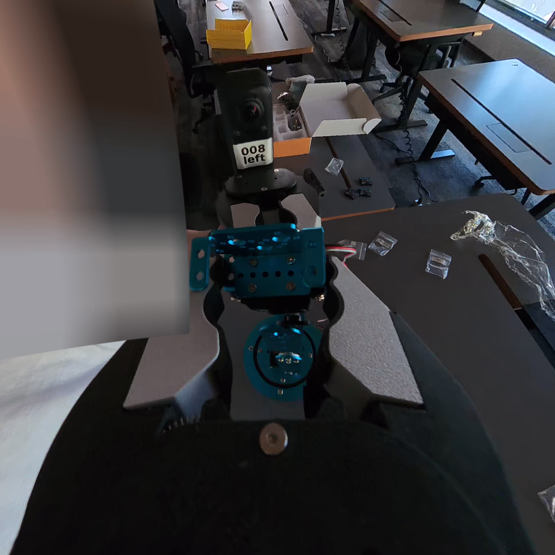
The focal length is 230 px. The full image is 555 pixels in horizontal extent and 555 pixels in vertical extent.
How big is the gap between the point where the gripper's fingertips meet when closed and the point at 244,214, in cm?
6.8

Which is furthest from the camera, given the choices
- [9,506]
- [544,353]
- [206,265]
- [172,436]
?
[544,353]

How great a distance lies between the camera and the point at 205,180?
6.958ft

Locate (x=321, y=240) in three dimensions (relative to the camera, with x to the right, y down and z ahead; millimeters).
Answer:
(21, -17, 109)

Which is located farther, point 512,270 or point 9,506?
point 512,270

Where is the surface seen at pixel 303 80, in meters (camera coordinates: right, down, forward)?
(0.165, -1.258, 1.484)

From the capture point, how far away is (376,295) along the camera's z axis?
45.4 cm

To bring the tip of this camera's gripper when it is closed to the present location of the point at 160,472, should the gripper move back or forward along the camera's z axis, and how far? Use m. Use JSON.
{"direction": "back", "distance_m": 0.108}

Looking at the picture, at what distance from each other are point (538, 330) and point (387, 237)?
30.5 centimetres

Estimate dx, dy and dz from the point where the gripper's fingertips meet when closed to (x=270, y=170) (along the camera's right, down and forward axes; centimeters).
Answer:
(-0.6, -10.2, 9.7)

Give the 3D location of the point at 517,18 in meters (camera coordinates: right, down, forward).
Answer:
(2.929, -3.151, 2.837)

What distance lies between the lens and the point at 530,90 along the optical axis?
4.881 ft

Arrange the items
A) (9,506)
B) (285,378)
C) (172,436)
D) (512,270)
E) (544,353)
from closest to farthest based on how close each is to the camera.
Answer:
(172,436) → (9,506) → (285,378) → (544,353) → (512,270)

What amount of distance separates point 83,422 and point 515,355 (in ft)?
1.872

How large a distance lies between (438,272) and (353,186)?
2.469 feet

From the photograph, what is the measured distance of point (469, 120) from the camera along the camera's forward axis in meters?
1.350

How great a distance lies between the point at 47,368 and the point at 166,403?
0.720ft

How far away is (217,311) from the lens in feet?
0.348

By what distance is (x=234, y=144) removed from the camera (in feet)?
0.733

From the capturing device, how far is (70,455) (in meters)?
0.051

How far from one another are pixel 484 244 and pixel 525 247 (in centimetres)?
7.1

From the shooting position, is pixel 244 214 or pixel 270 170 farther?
pixel 270 170

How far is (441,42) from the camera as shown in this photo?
1.855 meters

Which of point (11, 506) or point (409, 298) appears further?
point (409, 298)

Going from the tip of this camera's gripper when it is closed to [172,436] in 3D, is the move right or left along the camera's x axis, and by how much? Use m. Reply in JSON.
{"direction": "left", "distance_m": 0.021}

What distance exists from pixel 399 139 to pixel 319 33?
2789mm

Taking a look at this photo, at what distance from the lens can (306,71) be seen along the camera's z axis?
122.09 inches
